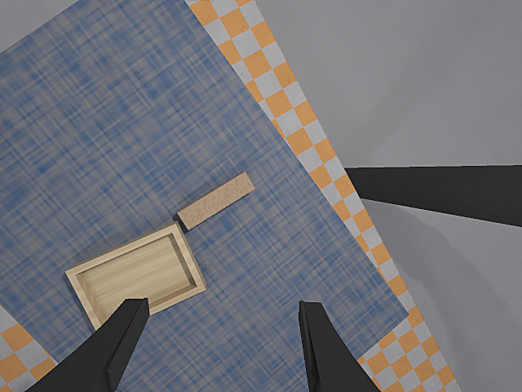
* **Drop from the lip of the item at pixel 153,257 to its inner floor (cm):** 1.7
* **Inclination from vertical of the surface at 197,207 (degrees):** 89
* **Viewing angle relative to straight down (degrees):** 11
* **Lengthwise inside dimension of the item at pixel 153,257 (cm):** 10.4
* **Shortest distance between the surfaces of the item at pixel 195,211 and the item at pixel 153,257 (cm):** 0.7
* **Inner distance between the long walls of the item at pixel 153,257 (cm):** 6.5
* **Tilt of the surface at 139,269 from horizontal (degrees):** 0
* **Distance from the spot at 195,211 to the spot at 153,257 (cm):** 7.0
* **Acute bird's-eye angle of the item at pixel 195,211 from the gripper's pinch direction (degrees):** 32
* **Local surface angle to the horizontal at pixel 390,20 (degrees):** 0
